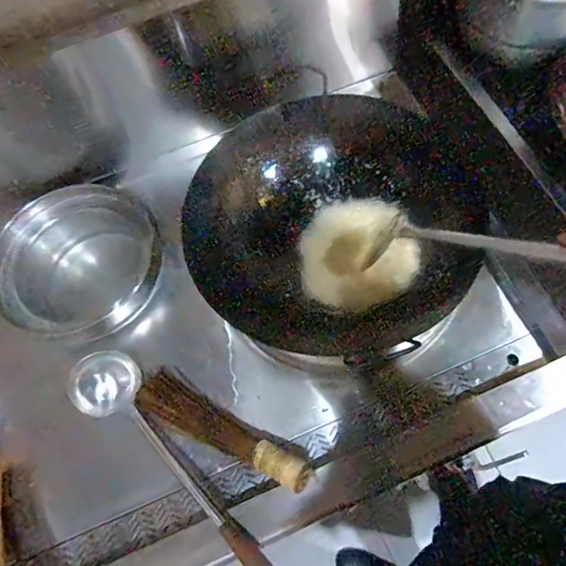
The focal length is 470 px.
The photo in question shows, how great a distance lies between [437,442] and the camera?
2.453ft

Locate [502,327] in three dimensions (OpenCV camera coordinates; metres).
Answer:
(0.394, 0.080, 0.795)

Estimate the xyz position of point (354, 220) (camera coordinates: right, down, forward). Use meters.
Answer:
(0.137, -0.116, 0.865)

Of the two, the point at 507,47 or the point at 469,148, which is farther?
the point at 469,148

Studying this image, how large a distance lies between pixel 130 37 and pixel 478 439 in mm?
1110

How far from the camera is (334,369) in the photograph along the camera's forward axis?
0.803 m

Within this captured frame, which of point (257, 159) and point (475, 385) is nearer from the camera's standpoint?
point (475, 385)

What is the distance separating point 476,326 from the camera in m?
0.803

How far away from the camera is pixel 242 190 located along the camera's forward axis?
0.845 meters

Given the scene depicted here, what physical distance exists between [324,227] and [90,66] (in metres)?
0.682

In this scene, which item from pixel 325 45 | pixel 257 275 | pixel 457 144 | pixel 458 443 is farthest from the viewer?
pixel 325 45

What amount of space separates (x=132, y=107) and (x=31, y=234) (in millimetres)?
432

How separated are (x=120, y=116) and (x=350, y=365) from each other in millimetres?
829

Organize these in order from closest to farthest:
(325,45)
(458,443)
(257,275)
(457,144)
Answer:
(458,443) < (257,275) < (457,144) < (325,45)

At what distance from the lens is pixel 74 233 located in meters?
0.999

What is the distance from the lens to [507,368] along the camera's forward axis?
2.545 ft

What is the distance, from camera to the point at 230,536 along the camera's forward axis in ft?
2.271

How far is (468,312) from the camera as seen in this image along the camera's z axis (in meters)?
0.810

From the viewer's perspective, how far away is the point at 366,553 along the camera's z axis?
4.368 feet

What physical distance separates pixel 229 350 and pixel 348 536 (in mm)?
823

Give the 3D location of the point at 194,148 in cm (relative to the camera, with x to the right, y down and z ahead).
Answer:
(-22.3, -34.8, 123.8)

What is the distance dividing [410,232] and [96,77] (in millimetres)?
849

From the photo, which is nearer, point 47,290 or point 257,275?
point 257,275
